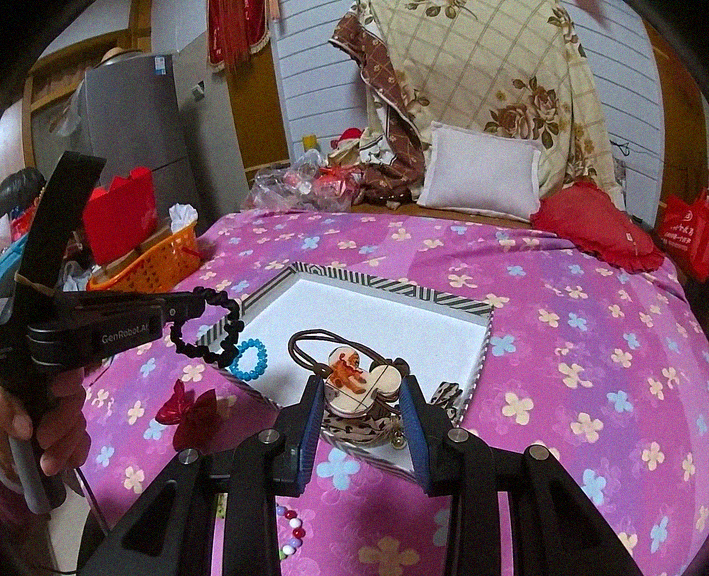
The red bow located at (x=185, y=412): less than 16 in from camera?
Yes
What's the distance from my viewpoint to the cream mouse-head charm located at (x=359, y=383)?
I'd say 5.0 in.
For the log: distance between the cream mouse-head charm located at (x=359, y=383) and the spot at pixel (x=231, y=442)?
About 8.2 in, straight-line.
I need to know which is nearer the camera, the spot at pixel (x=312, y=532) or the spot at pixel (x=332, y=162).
The spot at pixel (x=312, y=532) is nearer the lens.
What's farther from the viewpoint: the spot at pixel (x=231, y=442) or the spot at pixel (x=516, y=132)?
The spot at pixel (x=516, y=132) is the more distant one.
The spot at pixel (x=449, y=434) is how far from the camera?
Depth: 2.9 in.
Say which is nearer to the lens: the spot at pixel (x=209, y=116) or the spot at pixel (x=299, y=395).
The spot at pixel (x=299, y=395) is closer to the camera.
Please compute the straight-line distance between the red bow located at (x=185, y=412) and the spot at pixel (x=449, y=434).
11.7 in
